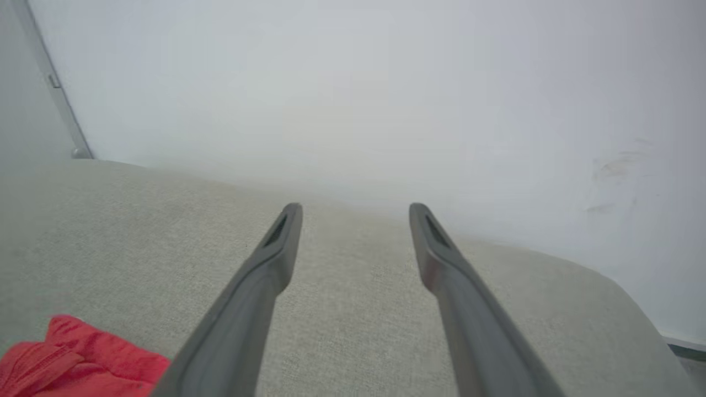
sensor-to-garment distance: 19.9 cm
